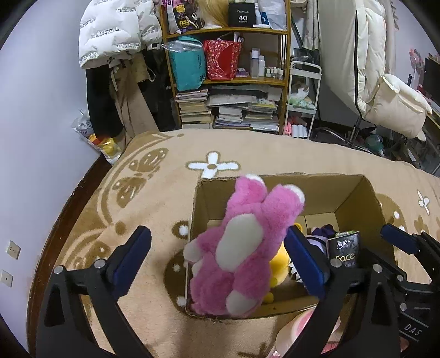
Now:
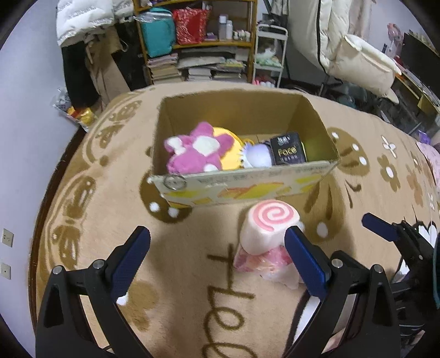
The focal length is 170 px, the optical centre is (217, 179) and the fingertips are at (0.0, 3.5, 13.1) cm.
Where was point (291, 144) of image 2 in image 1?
[350, 249]
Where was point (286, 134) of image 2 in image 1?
[347, 234]
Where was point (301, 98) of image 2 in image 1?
[362, 180]
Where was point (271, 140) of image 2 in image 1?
[328, 239]
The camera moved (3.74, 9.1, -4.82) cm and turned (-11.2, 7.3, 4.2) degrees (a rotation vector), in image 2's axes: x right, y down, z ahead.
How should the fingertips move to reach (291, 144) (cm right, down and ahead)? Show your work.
Same point in image 1: (350, 249)
Lens distortion: too large to triangulate
Depth by eye ≈ 22.5 cm
Right of the camera ≈ 10.6 cm
Down from the camera ≈ -5.0 cm
Offset = (right, down, depth) − fingertips = (10.6, -5.0, 22.5) − (0.0, 3.5, 13.1) = (10.6, -8.5, 9.4) cm
Is that point where the fingertips would close? no
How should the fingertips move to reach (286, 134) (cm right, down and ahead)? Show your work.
Same point in image 1: (347, 234)
Lens distortion: too large to triangulate
Depth by eye ≈ 22.9 cm
Right of the camera ≈ 10.2 cm
Down from the camera ≈ -6.7 cm
Offset = (right, down, depth) − fingertips = (10.2, -6.7, 22.9) − (0.0, 3.5, 13.1) = (10.2, -10.2, 9.8) cm
Is that point where the fingertips would close? no
